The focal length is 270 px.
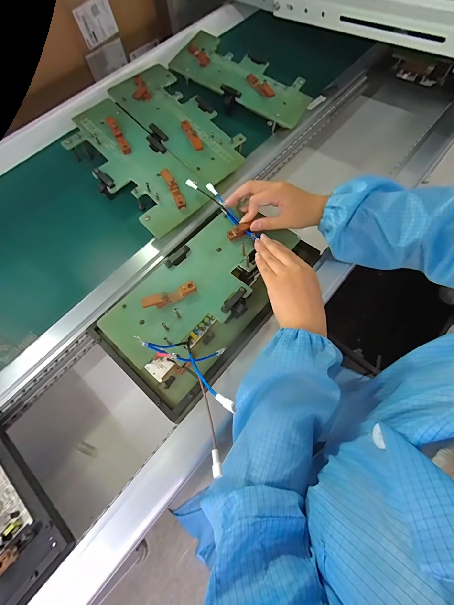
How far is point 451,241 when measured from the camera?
1.111 ft

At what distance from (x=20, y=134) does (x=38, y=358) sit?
38.2 centimetres

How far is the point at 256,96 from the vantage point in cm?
54.9

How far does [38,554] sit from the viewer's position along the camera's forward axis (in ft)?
0.988

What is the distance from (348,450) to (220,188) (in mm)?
439

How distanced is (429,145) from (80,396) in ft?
2.806

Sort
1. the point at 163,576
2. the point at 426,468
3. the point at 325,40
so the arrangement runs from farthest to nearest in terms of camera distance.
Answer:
the point at 163,576, the point at 325,40, the point at 426,468

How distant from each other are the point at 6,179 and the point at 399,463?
641 millimetres

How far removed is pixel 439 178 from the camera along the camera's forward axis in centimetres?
164.5

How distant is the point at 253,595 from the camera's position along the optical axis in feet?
0.616

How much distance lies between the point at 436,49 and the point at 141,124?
54.0 centimetres

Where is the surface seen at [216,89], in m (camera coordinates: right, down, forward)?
(-0.022, -0.436, 0.543)

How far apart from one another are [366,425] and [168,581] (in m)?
1.050

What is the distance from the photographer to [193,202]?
18.00 inches

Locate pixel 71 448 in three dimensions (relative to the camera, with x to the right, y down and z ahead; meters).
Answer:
(-0.255, 0.240, 0.437)

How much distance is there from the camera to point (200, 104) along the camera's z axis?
525mm

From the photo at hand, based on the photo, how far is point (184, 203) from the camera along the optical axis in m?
0.449

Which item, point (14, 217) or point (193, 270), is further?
point (14, 217)

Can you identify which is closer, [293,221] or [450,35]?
[293,221]

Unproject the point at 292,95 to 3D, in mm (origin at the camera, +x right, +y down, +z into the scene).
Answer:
(135, -427, 548)

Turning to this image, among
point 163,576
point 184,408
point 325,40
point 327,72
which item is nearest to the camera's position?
point 184,408

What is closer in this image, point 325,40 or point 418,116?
point 325,40

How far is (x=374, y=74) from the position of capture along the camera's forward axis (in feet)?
2.067
